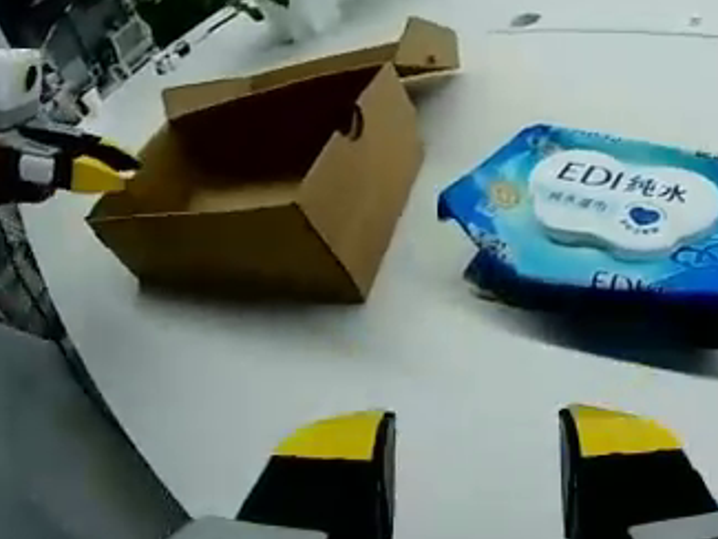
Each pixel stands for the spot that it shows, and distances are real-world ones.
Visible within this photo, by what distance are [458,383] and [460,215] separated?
3.52 inches

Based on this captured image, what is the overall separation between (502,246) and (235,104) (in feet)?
1.02

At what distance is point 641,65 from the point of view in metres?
0.34

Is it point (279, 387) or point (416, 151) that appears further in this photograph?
point (416, 151)

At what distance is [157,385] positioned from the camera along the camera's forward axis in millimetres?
345

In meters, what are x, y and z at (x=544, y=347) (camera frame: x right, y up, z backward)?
(0.094, -0.043, -0.226)

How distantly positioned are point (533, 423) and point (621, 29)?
42.4cm

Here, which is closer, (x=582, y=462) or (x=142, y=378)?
(x=582, y=462)

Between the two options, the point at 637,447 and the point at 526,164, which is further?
the point at 526,164

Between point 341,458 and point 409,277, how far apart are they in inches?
8.53

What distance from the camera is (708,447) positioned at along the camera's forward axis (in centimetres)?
15.3

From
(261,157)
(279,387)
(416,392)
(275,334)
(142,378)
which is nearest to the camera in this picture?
(416,392)

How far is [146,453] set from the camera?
0.30 metres

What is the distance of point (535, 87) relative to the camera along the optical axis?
38.0 cm

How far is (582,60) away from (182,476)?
490 millimetres

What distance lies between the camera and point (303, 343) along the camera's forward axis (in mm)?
305

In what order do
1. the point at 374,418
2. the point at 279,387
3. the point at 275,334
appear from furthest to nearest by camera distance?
the point at 275,334
the point at 279,387
the point at 374,418

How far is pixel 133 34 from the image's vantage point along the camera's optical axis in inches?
166.76

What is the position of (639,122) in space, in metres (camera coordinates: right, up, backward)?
(0.210, 0.110, -0.294)

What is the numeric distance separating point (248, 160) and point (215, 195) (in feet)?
0.20

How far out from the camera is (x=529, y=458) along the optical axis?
195mm

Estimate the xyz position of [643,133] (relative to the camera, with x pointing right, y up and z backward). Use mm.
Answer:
(207, 98, -284)

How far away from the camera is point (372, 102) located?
0.30m
